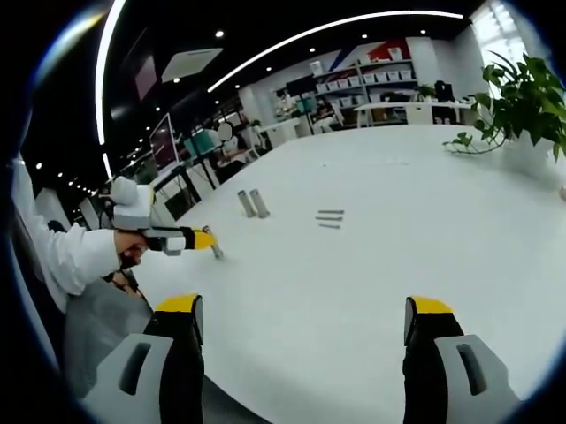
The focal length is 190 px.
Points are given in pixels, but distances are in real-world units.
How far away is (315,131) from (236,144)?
2089mm

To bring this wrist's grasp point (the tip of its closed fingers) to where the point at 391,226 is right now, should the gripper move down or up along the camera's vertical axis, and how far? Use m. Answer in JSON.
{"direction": "up", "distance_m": 0.047}

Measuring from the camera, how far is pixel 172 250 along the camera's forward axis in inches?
9.46

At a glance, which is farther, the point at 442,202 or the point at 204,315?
the point at 442,202

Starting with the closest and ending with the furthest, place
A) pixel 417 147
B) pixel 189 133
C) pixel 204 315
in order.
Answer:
1. pixel 204 315
2. pixel 417 147
3. pixel 189 133

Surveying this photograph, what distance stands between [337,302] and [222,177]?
2.470m

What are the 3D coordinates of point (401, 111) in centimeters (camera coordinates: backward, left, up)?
(-320.2, -235.8, 232.0)

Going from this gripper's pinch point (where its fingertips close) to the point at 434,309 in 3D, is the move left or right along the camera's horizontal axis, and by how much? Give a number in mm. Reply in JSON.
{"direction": "right", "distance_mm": 49}

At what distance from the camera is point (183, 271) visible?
13.23 inches

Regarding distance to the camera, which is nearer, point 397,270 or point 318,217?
point 397,270

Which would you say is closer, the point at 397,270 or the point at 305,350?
the point at 305,350

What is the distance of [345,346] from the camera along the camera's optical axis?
5.83 inches

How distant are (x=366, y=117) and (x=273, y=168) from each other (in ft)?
13.219

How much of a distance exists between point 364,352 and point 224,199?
60.6cm

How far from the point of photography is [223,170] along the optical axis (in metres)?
2.353

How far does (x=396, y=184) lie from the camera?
35.8 cm

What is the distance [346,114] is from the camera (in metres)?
4.382

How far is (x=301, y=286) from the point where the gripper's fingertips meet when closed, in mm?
109

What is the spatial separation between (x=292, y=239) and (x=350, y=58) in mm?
5384

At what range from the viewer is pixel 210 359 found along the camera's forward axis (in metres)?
0.165

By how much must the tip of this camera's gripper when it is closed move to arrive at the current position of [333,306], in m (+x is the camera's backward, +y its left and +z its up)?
(-0.067, -0.041, -0.040)

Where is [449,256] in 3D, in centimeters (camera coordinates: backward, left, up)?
(-17.8, -20.1, -5.1)

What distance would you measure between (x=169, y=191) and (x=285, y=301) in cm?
210.7

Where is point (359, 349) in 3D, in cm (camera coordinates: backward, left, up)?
(-14.1, -6.3, -12.7)

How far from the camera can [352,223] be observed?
30.5 centimetres

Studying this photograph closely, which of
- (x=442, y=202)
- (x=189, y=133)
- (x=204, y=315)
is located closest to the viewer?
(x=204, y=315)

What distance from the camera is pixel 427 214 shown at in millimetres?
256
